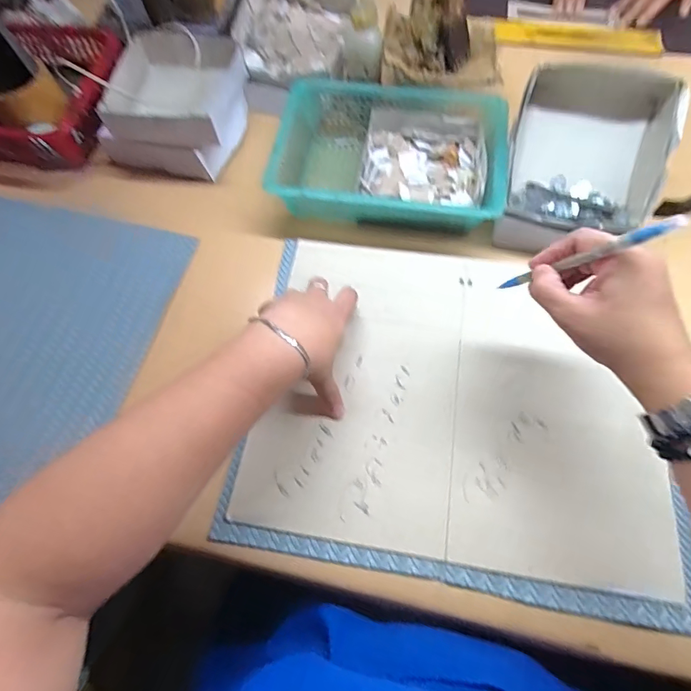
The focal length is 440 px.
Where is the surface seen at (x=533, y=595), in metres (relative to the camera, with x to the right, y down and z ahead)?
(0.146, 0.195, 0.344)

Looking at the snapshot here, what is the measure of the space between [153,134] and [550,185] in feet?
1.439

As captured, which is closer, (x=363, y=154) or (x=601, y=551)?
(x=601, y=551)

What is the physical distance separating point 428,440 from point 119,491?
0.257 metres

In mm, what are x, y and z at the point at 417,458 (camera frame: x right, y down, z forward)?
(64, 101, 394)

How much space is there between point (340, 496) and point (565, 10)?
0.741m

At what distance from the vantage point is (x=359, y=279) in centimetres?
46.7

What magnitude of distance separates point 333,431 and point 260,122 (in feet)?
1.376

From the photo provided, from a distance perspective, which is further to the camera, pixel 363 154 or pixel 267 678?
pixel 363 154

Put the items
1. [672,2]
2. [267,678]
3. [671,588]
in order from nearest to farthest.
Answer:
1. [267,678]
2. [671,588]
3. [672,2]

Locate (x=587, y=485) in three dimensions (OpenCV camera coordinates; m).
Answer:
(0.208, 0.120, 0.379)

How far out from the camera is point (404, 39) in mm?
511

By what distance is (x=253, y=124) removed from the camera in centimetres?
57.1

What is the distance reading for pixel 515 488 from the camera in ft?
1.247

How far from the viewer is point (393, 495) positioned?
380mm

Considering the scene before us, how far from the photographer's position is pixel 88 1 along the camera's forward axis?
69.1 cm

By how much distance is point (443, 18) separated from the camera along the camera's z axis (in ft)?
1.528

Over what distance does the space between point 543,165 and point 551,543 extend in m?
0.370

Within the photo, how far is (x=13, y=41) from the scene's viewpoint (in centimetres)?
46.9

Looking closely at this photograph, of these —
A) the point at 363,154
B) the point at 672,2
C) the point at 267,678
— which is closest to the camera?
the point at 267,678

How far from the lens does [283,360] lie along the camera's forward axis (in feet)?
0.976

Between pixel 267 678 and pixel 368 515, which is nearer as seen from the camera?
pixel 267 678
